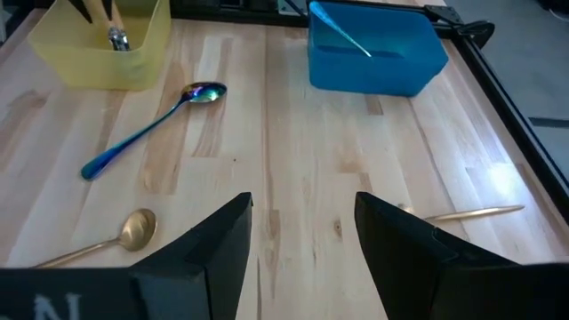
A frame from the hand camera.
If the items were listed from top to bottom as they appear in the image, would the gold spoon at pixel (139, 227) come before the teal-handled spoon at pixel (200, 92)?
No
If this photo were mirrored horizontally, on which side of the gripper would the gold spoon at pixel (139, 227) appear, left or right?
Right
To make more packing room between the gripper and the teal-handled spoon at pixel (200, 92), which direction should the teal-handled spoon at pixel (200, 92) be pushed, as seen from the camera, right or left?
Left
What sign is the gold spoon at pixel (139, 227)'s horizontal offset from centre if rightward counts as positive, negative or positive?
Negative
